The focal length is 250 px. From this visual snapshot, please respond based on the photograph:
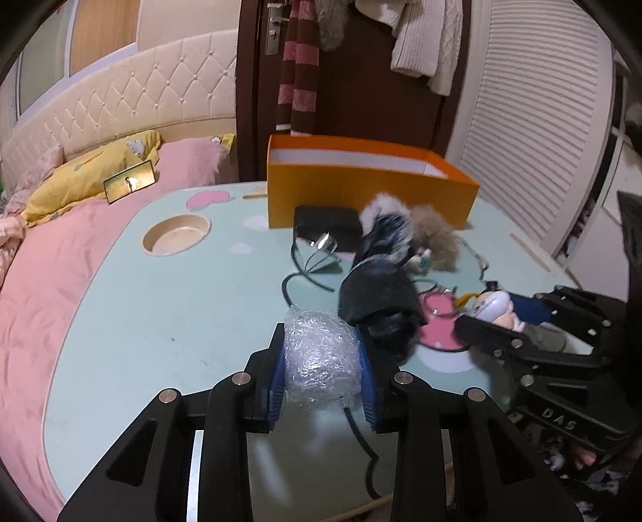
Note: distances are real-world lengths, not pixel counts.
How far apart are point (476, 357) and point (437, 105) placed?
3.094 ft

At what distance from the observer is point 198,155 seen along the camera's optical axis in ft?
2.031

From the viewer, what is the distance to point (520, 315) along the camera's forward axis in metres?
0.128

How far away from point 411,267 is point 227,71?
0.856m

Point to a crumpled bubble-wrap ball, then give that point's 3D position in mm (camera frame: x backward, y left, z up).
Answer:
(321, 357), at (-96, -2, -36)

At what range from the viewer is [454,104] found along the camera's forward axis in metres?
0.678

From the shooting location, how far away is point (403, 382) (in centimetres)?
7.3

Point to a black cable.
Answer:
[361,442]

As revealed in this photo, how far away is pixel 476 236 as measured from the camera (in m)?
0.270

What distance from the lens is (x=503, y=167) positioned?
22.40 inches

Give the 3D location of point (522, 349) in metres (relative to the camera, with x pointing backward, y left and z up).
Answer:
(-0.089, -0.106, -0.042)

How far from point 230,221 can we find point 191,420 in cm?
21.4

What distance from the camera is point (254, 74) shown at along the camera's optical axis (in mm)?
609

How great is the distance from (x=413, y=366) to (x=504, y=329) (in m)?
0.061

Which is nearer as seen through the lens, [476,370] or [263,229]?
[476,370]

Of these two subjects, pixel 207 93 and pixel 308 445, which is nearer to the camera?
pixel 308 445

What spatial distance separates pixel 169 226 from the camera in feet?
0.800

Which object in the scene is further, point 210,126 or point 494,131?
point 210,126

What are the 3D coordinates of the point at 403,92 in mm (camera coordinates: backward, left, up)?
(-672, -306, 628)
